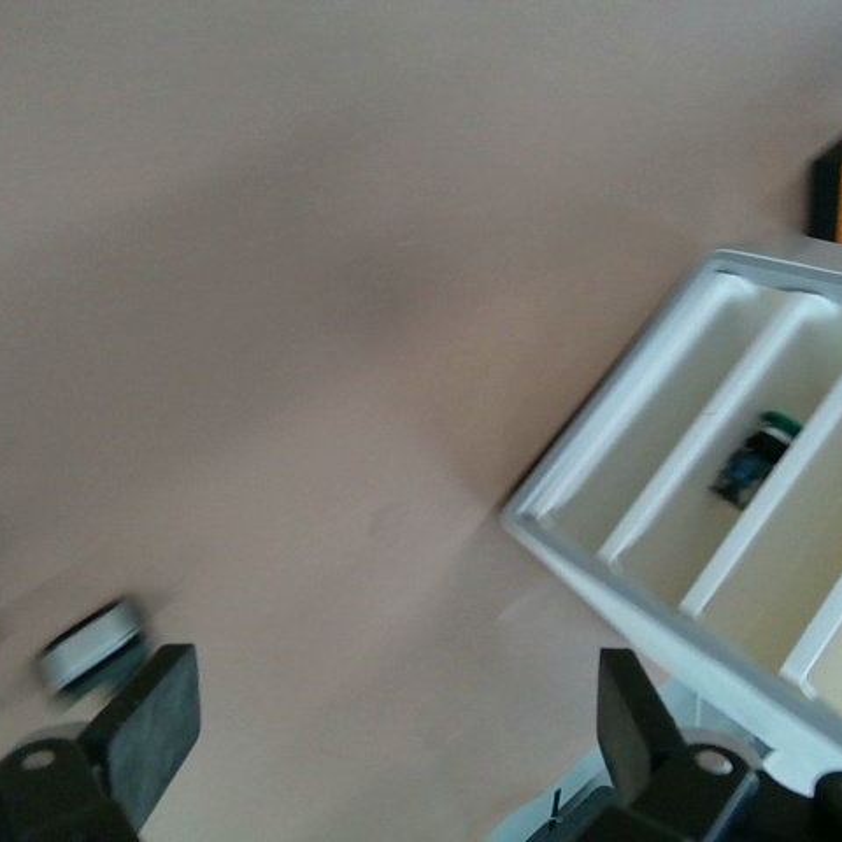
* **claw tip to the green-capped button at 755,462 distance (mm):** 445
